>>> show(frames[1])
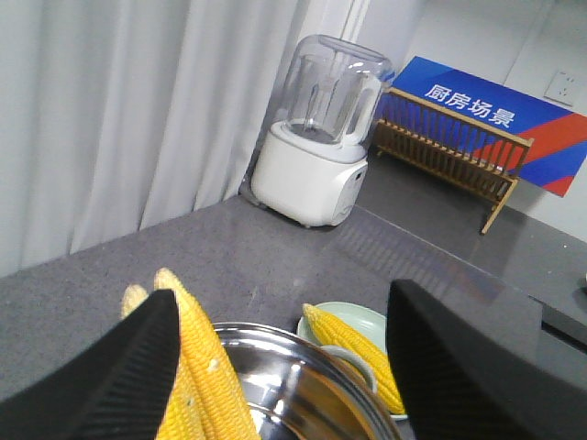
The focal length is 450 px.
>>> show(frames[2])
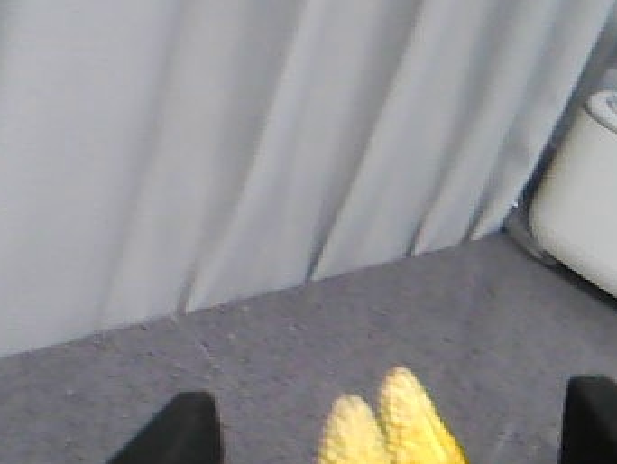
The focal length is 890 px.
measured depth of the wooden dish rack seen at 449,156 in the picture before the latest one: 131.7 cm
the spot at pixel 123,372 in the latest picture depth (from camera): 62.4 cm
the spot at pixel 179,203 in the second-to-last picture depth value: 82.3 cm
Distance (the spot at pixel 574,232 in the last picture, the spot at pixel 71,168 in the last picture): 52.0 cm
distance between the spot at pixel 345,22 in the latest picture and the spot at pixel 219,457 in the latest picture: 52.4 cm
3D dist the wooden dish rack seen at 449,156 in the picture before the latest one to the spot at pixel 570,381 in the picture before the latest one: 66.3 cm
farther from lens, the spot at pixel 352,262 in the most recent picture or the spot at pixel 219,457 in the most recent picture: the spot at pixel 352,262 in the most recent picture
